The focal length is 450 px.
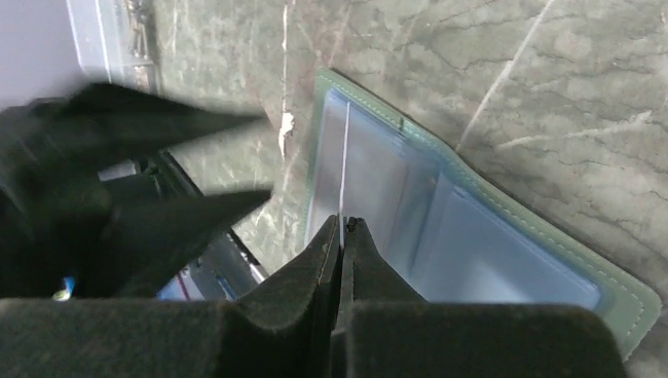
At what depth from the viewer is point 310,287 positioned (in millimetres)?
87

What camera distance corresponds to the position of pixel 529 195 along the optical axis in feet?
0.44

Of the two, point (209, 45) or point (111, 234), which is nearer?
point (111, 234)

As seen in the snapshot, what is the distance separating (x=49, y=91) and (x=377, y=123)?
0.66 m

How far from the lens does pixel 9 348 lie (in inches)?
1.30

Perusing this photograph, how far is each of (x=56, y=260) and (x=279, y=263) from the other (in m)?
0.15

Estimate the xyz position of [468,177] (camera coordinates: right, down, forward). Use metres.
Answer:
(0.047, -0.004, 0.152)

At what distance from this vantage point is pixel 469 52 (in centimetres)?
14.1

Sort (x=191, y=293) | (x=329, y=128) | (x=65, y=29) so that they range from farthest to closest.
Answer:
1. (x=65, y=29)
2. (x=191, y=293)
3. (x=329, y=128)

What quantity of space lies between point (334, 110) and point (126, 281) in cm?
11.9

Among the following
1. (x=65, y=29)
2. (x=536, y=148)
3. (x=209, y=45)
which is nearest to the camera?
(x=536, y=148)

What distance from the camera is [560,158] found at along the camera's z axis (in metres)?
0.12

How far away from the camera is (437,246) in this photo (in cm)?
17.2

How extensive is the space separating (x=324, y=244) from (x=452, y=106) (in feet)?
0.24

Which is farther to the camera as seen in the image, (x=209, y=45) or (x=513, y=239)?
(x=209, y=45)

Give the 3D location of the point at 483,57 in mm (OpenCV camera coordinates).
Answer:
(47, -42, 136)

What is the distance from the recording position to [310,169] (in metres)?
0.24

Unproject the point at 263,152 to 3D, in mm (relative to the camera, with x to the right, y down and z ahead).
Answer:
(-45, -24, 291)

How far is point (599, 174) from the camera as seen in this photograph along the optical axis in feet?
0.38

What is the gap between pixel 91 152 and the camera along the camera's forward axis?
16.5cm

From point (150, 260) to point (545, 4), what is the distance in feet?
0.62

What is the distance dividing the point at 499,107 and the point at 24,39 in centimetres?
69.5

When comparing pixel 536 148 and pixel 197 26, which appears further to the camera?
pixel 197 26
